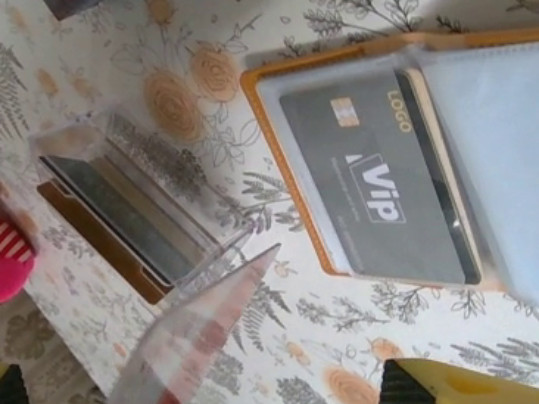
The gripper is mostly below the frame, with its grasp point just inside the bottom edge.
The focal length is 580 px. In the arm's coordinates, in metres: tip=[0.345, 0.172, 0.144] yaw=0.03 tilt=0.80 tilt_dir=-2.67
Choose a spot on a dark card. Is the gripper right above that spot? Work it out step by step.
Dark card: at (360, 129)
Where the gripper would land: (488, 82)
Error right in the picture ~ -0.036 m
Error up in the picture ~ -0.040 m
Picture right, in the arm's axes = (cos(yaw), sin(yaw)) = (cos(0.03), sin(0.03)) = (1.000, 0.030)
Picture up, in the arm's axes = (-sin(yaw), cos(yaw)) = (-0.030, 1.000)
Move = error right * picture right + error up * picture up = -0.036 * (1.000, 0.030) + (-0.040) * (-0.030, 1.000) = (-0.035, -0.041) m
New position = tip + move = (0.345, 0.172) + (-0.035, -0.041) = (0.310, 0.131) m
Length of the move = sqrt((-0.035)**2 + (-0.041)**2) = 0.054 m
Lined up (within 0.02 m)? 0.054 >= 0.02, so no
